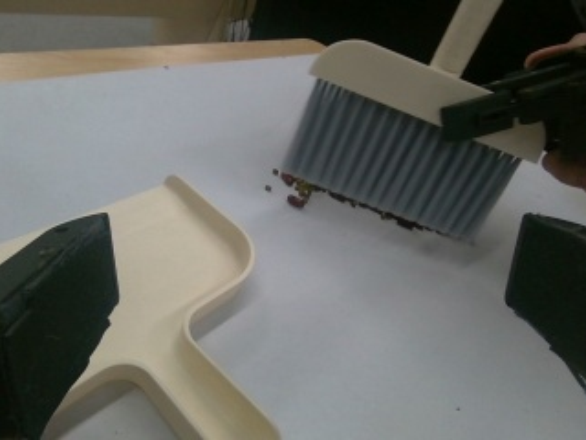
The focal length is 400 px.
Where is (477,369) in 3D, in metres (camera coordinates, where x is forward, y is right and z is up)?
(0.245, 0.110, -0.090)

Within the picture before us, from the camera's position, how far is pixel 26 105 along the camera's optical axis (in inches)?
12.01

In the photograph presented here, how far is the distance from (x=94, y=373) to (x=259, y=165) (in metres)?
0.218

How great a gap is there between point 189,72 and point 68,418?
1.246 ft

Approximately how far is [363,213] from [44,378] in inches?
11.35

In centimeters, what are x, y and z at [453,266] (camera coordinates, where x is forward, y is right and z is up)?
(31.4, 12.3, -3.6)

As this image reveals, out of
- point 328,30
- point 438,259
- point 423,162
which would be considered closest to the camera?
point 423,162

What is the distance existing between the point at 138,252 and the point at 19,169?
10.6 centimetres

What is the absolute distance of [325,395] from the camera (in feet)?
0.660

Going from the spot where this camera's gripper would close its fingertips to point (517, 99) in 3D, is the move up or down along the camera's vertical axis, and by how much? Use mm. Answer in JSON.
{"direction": "up", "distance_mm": 74}

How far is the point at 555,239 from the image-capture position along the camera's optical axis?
83 millimetres

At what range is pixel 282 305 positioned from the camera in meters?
0.236

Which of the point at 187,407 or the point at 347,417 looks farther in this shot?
the point at 347,417

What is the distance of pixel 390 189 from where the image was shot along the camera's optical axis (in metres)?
0.280

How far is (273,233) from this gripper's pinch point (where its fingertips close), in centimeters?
17.0

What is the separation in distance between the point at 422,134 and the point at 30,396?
0.841ft

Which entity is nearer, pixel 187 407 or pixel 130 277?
pixel 187 407

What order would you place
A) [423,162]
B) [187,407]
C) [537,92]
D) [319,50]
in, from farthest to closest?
[319,50], [423,162], [537,92], [187,407]

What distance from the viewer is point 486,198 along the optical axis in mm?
285

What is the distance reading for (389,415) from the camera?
204 mm

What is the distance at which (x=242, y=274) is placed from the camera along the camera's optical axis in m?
0.218

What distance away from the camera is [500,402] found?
23.2 centimetres

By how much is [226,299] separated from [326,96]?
0.144 metres

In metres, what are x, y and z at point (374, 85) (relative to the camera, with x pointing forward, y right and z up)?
(0.253, 0.051, 0.085)

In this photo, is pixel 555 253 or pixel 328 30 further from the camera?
pixel 328 30

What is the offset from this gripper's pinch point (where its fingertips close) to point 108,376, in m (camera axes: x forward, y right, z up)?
(0.055, -0.083, -0.066)

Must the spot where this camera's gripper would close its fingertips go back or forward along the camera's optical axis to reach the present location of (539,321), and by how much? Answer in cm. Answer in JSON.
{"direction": "back", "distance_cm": 2.5}
